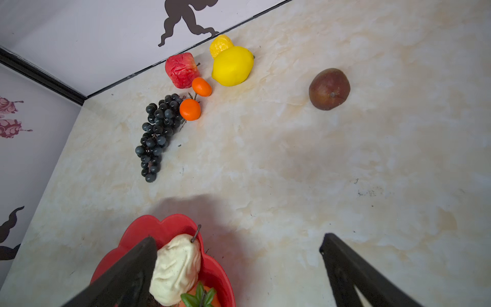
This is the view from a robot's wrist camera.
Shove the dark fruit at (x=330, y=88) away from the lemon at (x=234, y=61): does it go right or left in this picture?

Right.

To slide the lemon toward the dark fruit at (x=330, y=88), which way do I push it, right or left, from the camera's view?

Right.

